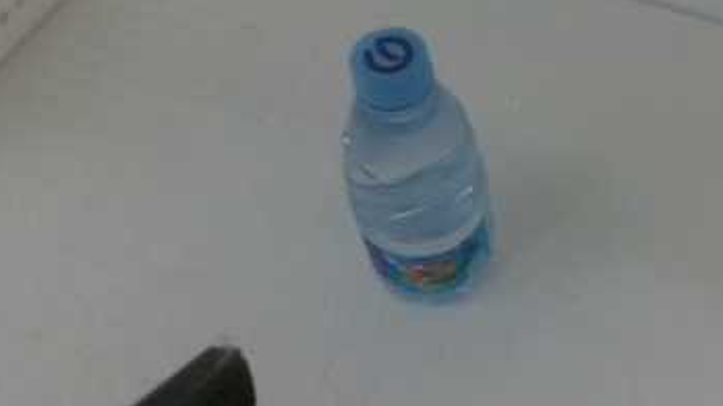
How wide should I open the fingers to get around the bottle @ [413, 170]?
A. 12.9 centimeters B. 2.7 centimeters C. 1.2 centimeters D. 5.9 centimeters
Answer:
D.
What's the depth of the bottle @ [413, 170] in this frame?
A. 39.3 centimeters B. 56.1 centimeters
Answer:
A.
